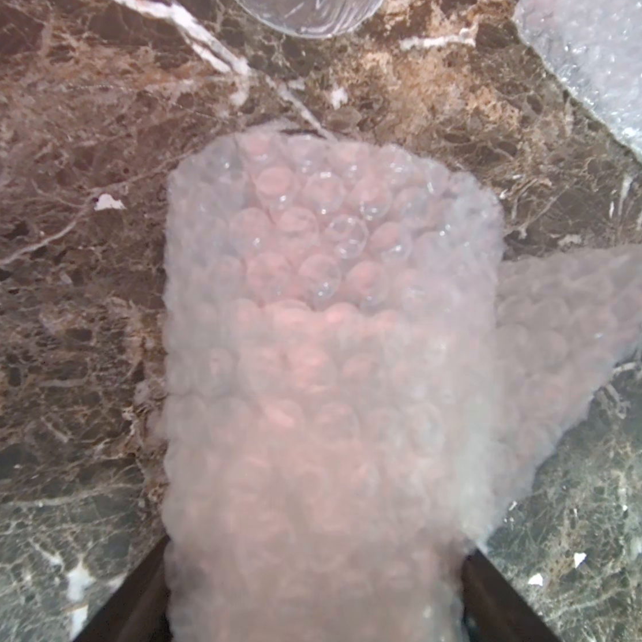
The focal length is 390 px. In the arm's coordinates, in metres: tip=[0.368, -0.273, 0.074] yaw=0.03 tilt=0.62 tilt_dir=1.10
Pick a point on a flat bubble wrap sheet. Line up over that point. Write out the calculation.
Flat bubble wrap sheet: at (637, 65)
Where the gripper would land: (263, 483)
Gap right in the image ≈ 0.197 m
Gap up in the image ≈ 0.190 m
Image right, in the arm's axes = (cos(yaw), sin(yaw)) = (cos(0.03), sin(0.03)) = (1.000, 0.030)
Image up, in the arm's axes = (-sin(yaw), cos(yaw)) = (-0.030, 1.000)
Move = gap right × image right + gap up × image up = 0.197 × (1.000, 0.030) + 0.190 × (-0.030, 1.000) = (0.191, 0.196) m
Goal = tip + move = (0.368, -0.273) + (0.191, 0.196) = (0.559, -0.077) m
Distance to move = √(0.191² + 0.196²) = 0.274 m
Already lined up (within 0.02 m)? 0.274 ≥ 0.02, so no
